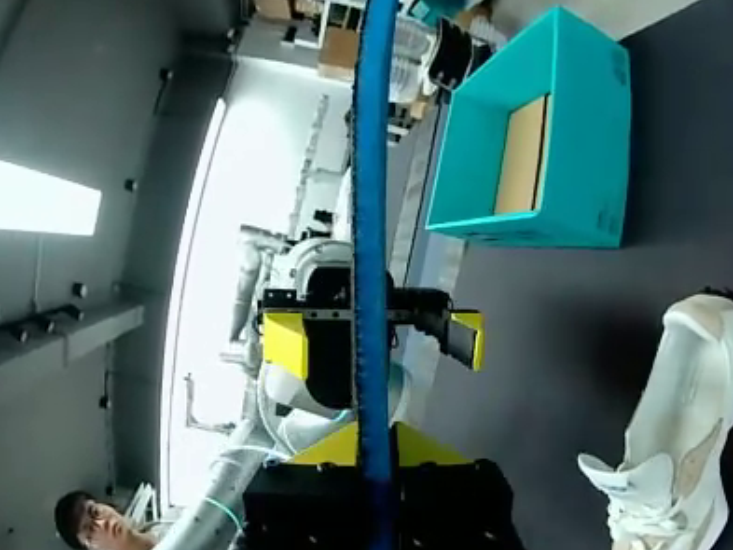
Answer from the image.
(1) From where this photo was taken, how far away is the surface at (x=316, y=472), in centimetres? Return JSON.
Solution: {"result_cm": 8.2}
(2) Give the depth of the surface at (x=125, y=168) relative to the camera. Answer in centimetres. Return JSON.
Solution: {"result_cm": 388.4}
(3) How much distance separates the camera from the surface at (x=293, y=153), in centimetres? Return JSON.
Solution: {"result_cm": 461.4}
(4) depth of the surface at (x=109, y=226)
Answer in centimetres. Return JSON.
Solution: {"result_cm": 381.4}
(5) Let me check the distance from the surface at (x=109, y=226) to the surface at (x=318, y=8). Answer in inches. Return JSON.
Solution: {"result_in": 136.5}
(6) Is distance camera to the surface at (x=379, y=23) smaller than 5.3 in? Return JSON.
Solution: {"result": true}
